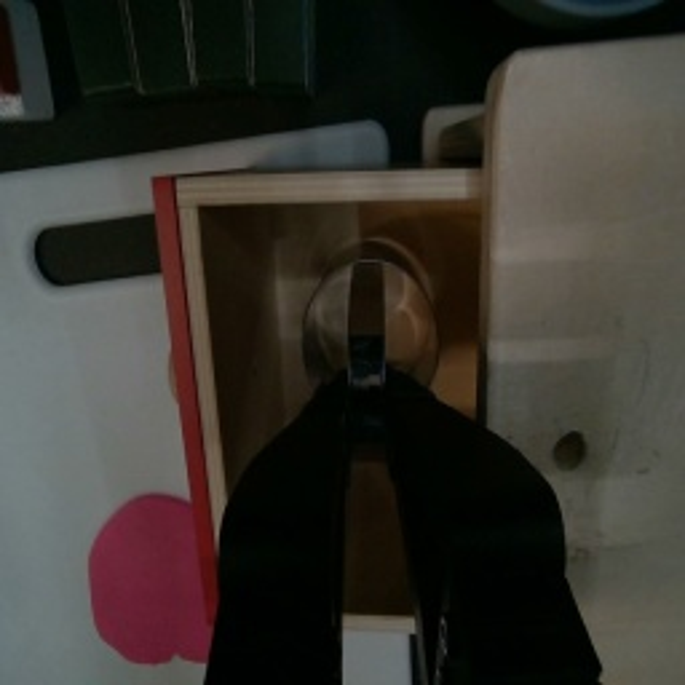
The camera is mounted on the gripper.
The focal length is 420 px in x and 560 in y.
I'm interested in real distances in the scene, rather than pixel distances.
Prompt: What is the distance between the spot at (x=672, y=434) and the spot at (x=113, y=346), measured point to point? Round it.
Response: 24 cm or so.

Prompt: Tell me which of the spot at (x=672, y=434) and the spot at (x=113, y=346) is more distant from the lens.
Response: The spot at (x=113, y=346) is the more distant one.

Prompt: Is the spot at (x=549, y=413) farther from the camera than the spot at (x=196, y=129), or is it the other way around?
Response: The spot at (x=196, y=129), by depth.

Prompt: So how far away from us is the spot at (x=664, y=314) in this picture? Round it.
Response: 11 cm, roughly.

